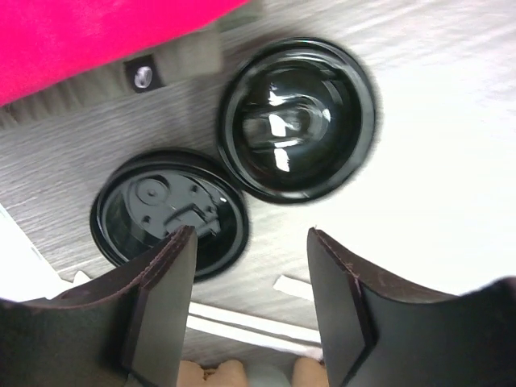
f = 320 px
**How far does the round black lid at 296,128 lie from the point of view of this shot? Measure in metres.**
Depth: 0.179 meters.

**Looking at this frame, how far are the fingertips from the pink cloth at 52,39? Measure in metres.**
0.109 meters, roughly.

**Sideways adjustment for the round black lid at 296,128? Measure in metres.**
About 0.025 meters right, I think.

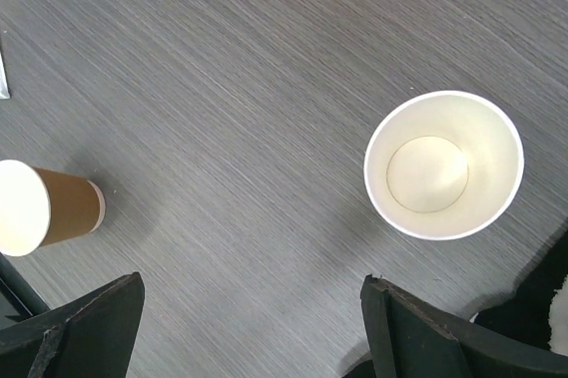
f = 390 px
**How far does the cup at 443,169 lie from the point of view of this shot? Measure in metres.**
Depth: 0.311 meters.

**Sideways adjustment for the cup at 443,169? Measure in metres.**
About 0.149 meters right, I think.

